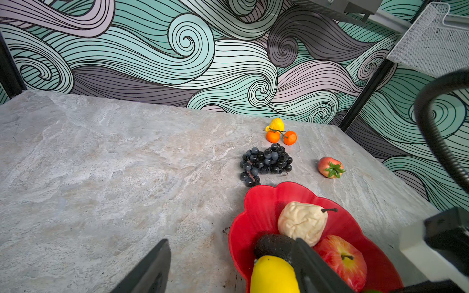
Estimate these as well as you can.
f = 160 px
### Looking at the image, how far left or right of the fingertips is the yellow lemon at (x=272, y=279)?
1.7 inches right

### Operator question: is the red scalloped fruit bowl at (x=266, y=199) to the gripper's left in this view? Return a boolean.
false

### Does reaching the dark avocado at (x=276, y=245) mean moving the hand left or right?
right

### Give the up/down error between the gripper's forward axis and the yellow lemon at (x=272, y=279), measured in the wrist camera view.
4.2 inches down

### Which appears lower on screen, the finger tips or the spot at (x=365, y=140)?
the finger tips

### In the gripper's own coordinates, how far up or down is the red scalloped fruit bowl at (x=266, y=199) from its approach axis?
5.2 inches down

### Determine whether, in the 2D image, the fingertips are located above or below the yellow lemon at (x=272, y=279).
above

